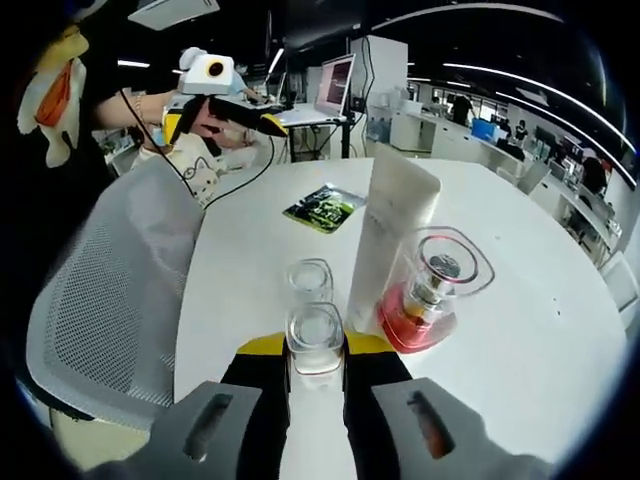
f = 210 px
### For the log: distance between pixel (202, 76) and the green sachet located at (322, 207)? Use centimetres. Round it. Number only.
32

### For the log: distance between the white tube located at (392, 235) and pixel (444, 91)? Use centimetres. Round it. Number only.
563

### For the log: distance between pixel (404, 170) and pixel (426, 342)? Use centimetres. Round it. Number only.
9

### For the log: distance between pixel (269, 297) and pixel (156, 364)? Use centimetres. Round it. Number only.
18

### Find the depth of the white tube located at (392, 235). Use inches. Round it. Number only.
4

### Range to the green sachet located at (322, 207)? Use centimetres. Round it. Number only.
41

